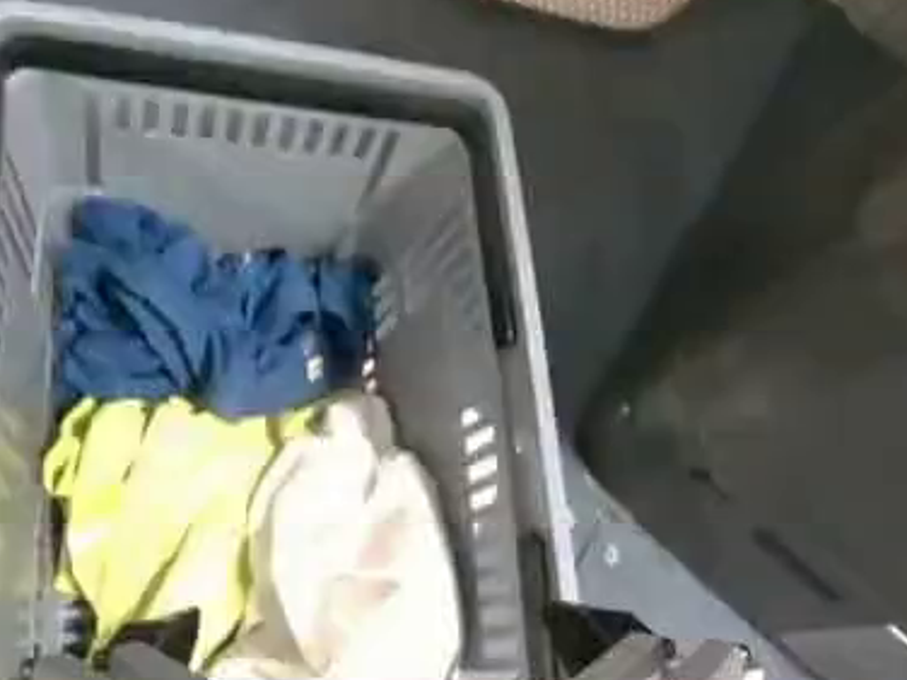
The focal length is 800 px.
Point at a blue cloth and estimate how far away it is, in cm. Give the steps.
Position in the image: (186, 309)
Edge pixels: (57, 292), (375, 333)
Size in the image = √((375 − 57)² + (333 − 292)²) = 321 px
Actual size ≈ 22.9 cm
Distance from the camera = focal length × actual size ÷ size in the image = 800 × 22.9 ÷ 321 = 57.1 cm
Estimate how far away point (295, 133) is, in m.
0.495
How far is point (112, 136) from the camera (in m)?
0.496
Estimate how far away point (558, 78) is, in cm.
86.8
